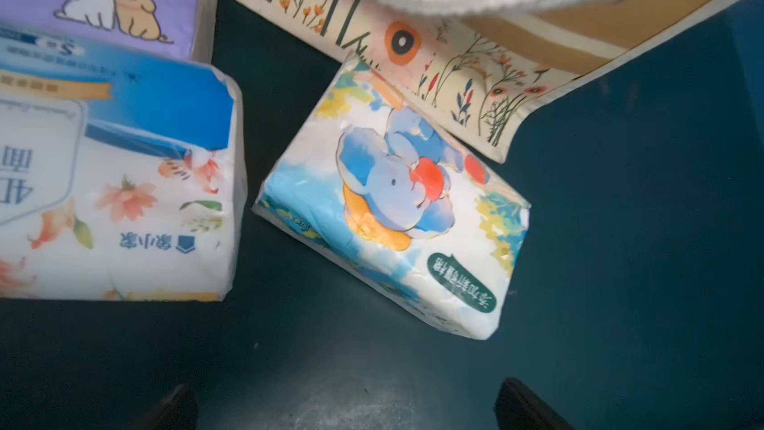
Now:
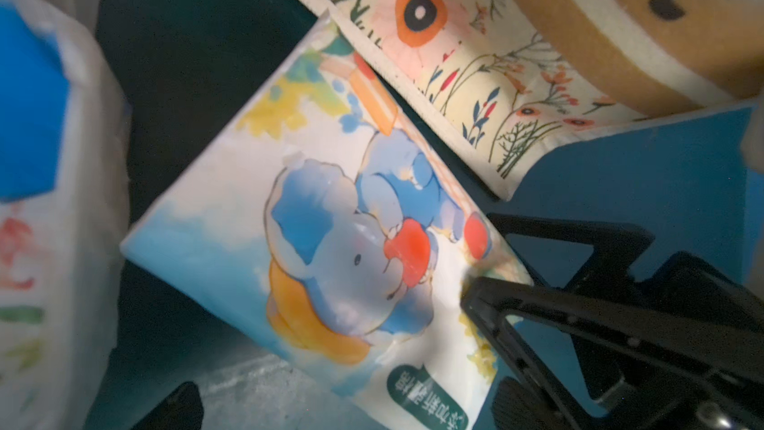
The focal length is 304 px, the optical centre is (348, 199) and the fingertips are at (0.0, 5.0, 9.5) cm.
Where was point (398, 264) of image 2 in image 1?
[421, 185]
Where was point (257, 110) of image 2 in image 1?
[322, 106]
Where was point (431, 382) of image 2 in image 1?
[460, 267]
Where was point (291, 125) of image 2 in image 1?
[342, 111]
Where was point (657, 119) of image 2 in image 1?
[587, 75]
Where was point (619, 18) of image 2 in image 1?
[517, 12]
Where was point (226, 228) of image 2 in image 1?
[316, 168]
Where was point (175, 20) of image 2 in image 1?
[249, 77]
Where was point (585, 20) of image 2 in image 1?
[501, 14]
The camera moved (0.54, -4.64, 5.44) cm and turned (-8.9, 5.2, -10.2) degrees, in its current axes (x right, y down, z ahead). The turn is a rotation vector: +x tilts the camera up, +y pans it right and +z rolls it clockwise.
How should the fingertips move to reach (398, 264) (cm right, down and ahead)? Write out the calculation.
Match in image 1: (421, 185)
Lens distortion: small
Corrected for the turn = (421, 185) rotated by (8.9, -5.2, 10.2) degrees = (399, 149)
Disparity in y = 149 - 264 = -115 px
Pixels from centre = 149 - 199 = -50 px
Depth = (focal length * move down - pixels from centre * move ahead) / disparity = (304 * (-4.64) - (-50) * 5.44) / (-115) = (-1410.56 - (-272)) / (-115) = -1138.56 / (-115) = 9.9 cm
Right of the camera = (x - centre x) * depth / focal length = (398 - 348) * 9.9 / 304 = 1.6 cm
Down from the camera = (y - centre y) * depth / focal length = (264 - 199) * 9.9 / 304 = 2.1 cm
Offset = (right, down, depth) - fingertips = (1.6, 2.1, 9.9) - (0.0, 5.0, 9.5) = (1.6, -2.9, 0.4) cm
Between the fingers? no
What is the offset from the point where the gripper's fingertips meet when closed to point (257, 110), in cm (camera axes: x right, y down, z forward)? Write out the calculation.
Match in image 1: (322, 106)
Lens distortion: small, but non-square pixels can throw off triangulation
Depth ≈ 8.5 cm
Right of the camera ≈ -2.6 cm
Down from the camera ≈ -2.3 cm
Offset = (right, down, depth) - fingertips = (-2.6, -2.3, 8.5) - (0.0, 5.0, 9.5) = (-2.6, -7.3, -1.0) cm
Between the fingers? no
